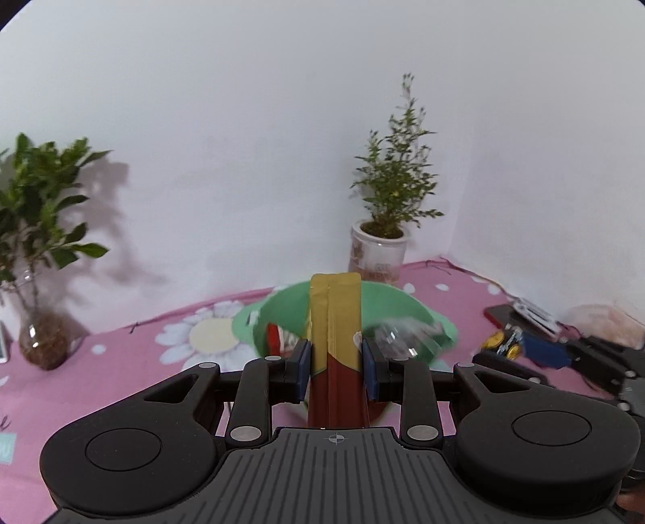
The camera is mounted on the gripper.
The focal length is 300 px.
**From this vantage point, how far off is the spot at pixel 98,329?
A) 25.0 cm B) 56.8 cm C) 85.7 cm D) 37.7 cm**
D)

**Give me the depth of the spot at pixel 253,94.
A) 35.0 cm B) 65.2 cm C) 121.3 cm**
A)

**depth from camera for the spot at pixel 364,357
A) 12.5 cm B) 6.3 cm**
A)

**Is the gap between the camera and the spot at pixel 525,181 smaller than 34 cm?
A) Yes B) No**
B)

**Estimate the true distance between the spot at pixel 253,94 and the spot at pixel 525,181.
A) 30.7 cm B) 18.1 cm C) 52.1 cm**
C)

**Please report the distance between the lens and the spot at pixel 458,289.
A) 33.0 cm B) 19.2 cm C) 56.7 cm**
C)

